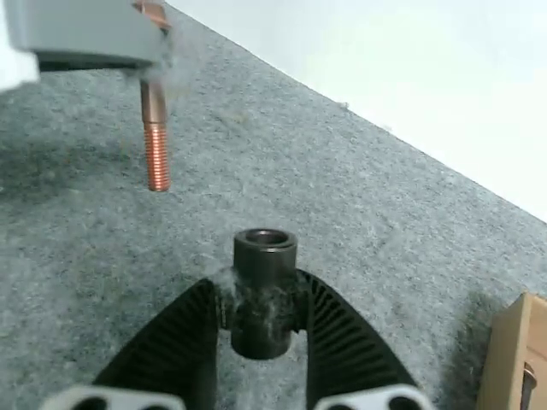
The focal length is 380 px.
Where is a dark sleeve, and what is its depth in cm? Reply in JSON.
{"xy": [263, 286], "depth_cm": 10.9}
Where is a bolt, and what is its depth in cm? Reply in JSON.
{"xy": [155, 137], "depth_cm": 16.3}
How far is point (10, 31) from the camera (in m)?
0.09
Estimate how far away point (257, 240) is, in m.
0.12
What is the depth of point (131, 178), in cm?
29.4
